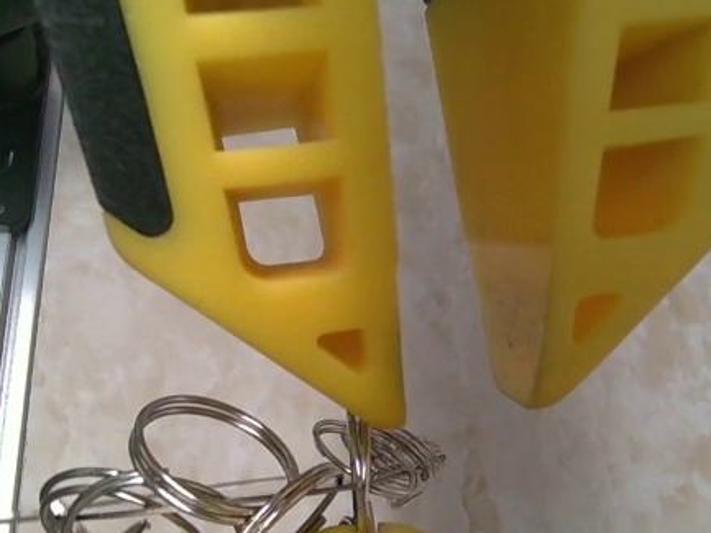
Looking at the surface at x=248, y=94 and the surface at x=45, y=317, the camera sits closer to the surface at x=248, y=94.
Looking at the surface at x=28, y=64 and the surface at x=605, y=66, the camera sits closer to the surface at x=605, y=66.
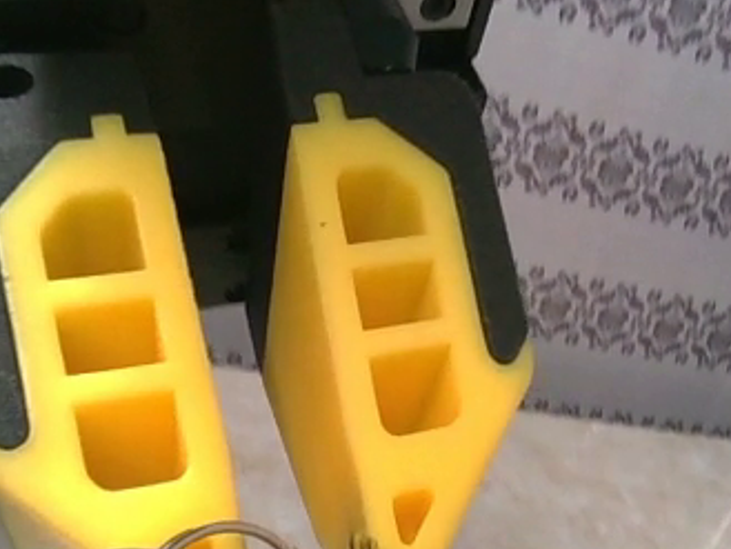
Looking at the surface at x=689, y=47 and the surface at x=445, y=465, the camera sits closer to the surface at x=445, y=465.
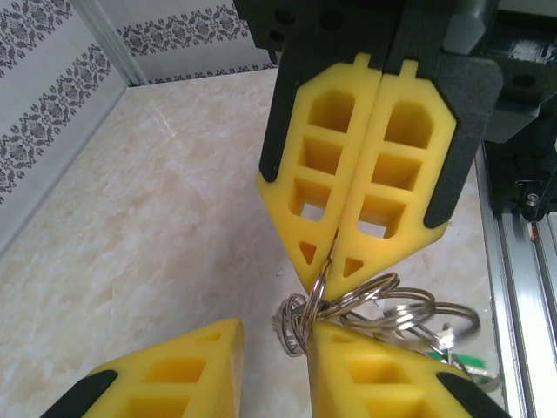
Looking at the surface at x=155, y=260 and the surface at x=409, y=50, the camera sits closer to the surface at x=409, y=50.
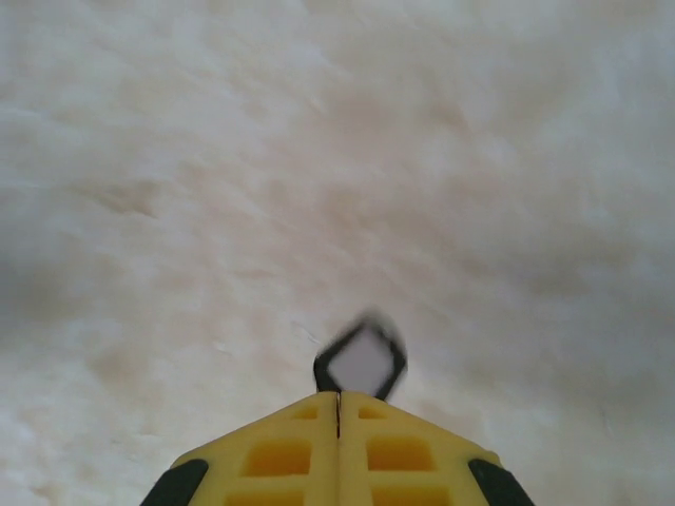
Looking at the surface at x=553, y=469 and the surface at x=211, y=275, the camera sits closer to the surface at x=553, y=469.
